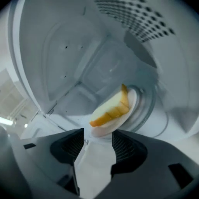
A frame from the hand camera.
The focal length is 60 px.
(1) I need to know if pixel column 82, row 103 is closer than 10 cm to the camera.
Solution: nope
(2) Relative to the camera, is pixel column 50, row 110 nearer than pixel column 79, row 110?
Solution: yep
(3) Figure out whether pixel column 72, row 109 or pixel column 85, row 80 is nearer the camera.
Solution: pixel column 72, row 109
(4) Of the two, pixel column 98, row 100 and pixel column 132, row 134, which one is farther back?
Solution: pixel column 98, row 100
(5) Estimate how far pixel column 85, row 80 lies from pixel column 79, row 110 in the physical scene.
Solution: 17.5 cm
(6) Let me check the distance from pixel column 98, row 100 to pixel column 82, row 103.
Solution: 9.9 cm
